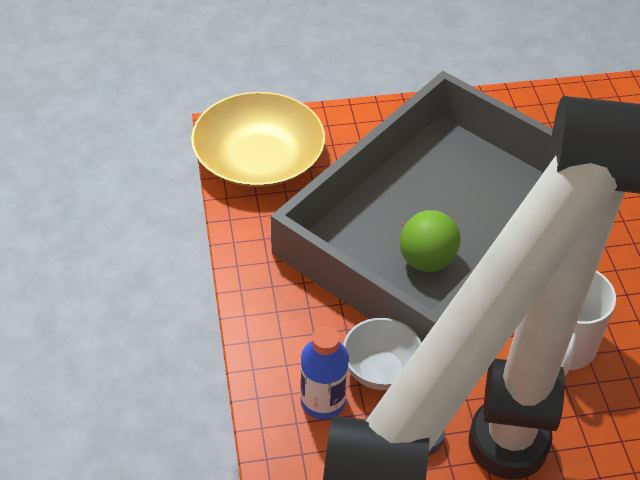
[INFO] proximity winner the spot at pixel [547, 162] vs the bottle seen at [324, 374]: The bottle seen at [324, 374].
[INFO] distance from camera to the spot at pixel [245, 179]: 1.5 m.
[INFO] the bowl seen at [258, 138] depth: 1.6 m.
[INFO] lens-to-spot at pixel [163, 44] distance: 2.9 m.
